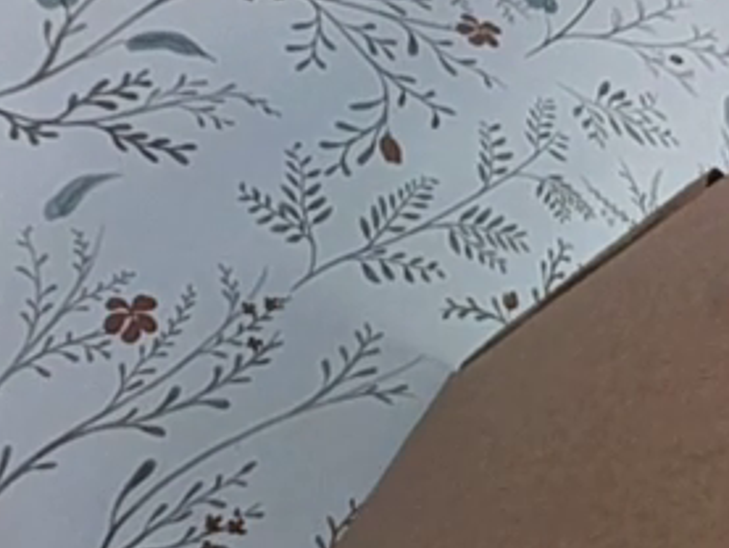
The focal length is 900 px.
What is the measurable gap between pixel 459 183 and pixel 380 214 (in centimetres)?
3.4

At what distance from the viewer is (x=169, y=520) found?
0.195m

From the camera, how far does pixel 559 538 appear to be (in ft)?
0.345

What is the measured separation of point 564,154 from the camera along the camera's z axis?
0.308 meters

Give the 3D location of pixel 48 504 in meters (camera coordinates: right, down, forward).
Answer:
(-0.071, 0.050, 0.187)

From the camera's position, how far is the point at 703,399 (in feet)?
0.338

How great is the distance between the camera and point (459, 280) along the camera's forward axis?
261 mm

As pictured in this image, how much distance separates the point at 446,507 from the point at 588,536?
54mm

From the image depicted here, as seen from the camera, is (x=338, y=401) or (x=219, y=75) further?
(x=219, y=75)

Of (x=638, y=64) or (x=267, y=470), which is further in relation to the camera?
(x=638, y=64)

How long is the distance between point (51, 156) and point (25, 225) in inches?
0.91

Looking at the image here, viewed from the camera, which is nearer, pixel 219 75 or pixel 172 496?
pixel 172 496

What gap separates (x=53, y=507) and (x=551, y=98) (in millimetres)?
225

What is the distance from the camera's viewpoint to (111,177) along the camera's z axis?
23.8 cm

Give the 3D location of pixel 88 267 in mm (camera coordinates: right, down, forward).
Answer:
(-70, -2, 222)

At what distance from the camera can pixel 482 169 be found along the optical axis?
290 mm

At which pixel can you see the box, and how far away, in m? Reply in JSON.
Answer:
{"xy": [717, 451], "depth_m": 0.092}

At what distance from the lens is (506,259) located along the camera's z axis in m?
0.272
